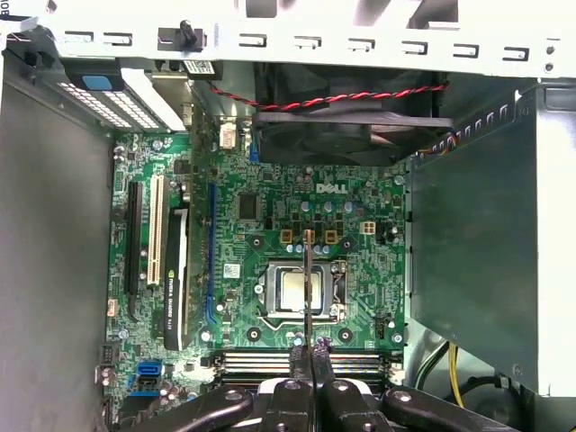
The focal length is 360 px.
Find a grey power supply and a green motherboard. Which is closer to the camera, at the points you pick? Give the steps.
Grey power supply: pixel (477, 261), depth: about 20.7 cm
Green motherboard: pixel (262, 207), depth: about 29.7 cm
Compare the depths: 20.7 < 29.7
Answer: grey power supply
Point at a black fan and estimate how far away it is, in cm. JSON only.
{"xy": [351, 121], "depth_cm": 15.6}
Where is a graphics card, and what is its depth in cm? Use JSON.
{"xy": [175, 271], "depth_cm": 22.2}
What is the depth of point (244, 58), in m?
0.14
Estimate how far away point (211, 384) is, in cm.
27.7
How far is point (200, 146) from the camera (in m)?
0.24
